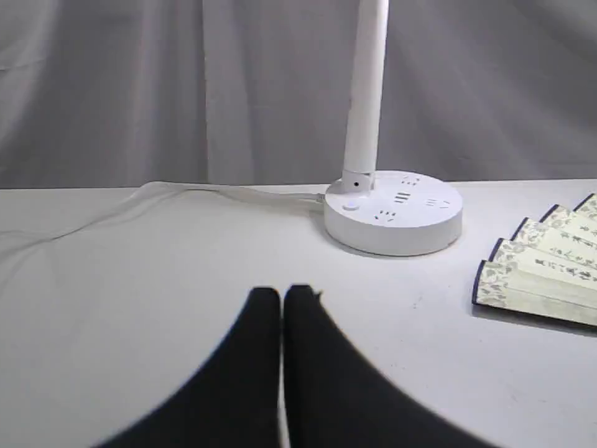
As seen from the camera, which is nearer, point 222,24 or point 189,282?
point 189,282

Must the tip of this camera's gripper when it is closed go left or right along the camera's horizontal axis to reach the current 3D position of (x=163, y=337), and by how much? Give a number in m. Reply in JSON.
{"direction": "left", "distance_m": 0.105}

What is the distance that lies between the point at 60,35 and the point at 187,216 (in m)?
0.946

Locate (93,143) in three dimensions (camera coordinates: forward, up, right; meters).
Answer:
(1.426, 0.209, -0.532)

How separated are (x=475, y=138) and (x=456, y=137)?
49 millimetres

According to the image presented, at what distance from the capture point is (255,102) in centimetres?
137.4

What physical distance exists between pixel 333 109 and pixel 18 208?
0.874m

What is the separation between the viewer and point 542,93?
1.415 meters

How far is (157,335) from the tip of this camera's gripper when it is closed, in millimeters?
354

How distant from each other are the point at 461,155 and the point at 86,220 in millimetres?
1081

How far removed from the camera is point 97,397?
39.4 centimetres

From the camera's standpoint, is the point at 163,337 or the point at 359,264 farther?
the point at 359,264

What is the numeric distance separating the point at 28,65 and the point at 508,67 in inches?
46.82

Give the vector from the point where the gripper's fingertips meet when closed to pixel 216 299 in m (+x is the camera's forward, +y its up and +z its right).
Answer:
(0.372, -0.044, -0.068)

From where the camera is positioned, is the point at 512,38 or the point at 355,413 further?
the point at 512,38

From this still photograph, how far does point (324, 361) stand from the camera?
0.280 ft

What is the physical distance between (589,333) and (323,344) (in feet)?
1.393

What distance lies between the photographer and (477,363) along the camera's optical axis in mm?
422

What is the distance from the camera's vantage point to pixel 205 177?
144.5 centimetres

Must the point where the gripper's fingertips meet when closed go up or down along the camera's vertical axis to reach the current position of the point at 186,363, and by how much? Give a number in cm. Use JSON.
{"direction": "down", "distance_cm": 8.2}

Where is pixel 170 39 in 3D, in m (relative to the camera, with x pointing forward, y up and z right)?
(1.317, 0.444, -0.309)

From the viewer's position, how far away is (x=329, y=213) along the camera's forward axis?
1.915 ft

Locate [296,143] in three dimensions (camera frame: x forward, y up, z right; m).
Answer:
(1.415, 0.205, -0.004)

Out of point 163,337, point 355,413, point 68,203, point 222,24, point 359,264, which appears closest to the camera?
point 355,413

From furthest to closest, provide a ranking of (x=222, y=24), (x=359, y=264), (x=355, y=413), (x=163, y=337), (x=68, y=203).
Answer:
(x=222, y=24)
(x=68, y=203)
(x=359, y=264)
(x=163, y=337)
(x=355, y=413)

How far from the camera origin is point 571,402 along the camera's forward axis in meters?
0.388

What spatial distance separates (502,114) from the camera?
143.3cm
